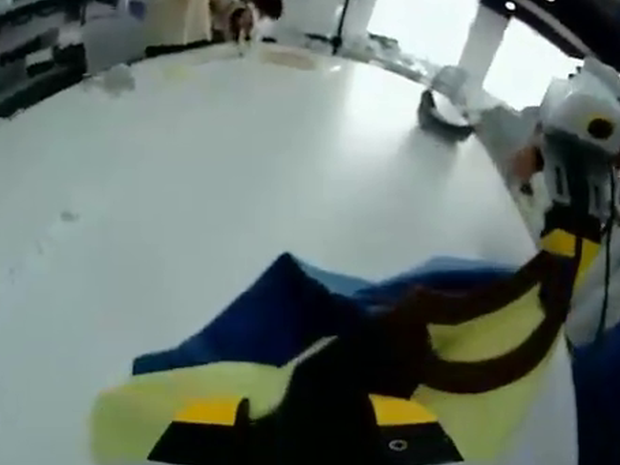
Depth estimate for the spot at (226, 101), please. Answer in cm. -> It's 59.6 centimeters away.
I'd like the distance from the camera to the spot at (123, 415). Answer in cm. -> The depth is 11.1 centimeters.
please estimate depth for the spot at (502, 57)
Answer in cm. -> It's about 296.3 centimeters away.
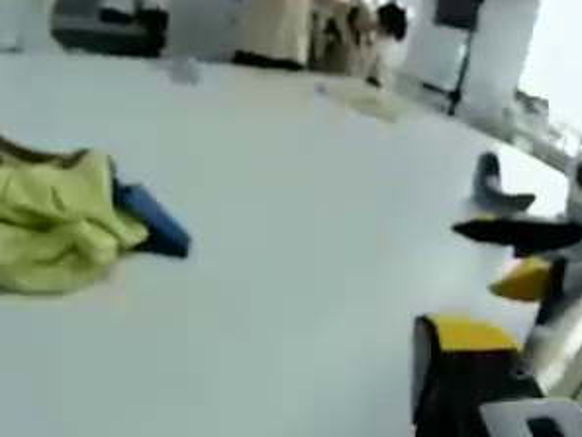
Depth estimate for the spot at (369, 30), please. Answer in cm. -> It's 130.4 centimeters away.
I'd like the distance from the camera to the spot at (238, 97). Answer in cm. -> The depth is 103.8 centimeters.
please estimate depth for the spot at (434, 38)
Answer in cm. -> It's about 449.1 centimeters away.
